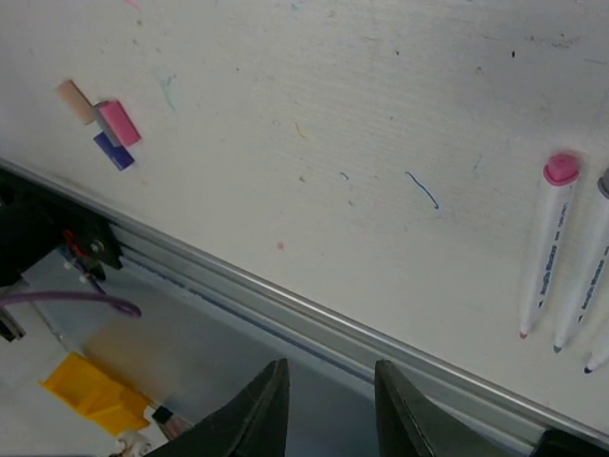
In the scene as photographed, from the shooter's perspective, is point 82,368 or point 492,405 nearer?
point 492,405

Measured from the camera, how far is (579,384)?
10.16 inches

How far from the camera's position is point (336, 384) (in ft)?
1.392

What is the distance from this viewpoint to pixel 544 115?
17.8 cm

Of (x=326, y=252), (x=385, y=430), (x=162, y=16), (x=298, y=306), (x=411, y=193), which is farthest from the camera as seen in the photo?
(x=298, y=306)

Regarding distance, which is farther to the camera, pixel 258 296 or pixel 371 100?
pixel 258 296

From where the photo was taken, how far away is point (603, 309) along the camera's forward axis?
0.215 metres

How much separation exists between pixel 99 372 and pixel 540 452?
38.09 inches

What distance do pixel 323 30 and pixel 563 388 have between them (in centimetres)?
23.5

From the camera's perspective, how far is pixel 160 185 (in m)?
0.381

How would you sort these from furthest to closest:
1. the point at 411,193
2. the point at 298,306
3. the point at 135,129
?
the point at 298,306, the point at 135,129, the point at 411,193

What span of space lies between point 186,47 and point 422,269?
17.6cm

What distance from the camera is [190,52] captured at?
0.267 metres

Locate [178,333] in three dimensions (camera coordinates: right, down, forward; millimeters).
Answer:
(-147, 124, 575)

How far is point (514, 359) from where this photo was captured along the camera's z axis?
277mm

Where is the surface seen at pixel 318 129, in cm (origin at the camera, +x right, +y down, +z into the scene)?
(0.8, -5.0, 25.0)

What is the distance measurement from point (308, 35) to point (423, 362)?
0.222 metres

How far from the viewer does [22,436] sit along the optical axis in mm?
2359

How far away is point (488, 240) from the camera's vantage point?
0.232m

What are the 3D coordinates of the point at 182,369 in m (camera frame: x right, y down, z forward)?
(-0.166, 0.194, 0.669)

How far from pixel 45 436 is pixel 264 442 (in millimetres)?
2699

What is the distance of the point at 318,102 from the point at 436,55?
0.067 metres

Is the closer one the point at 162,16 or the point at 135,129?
the point at 162,16
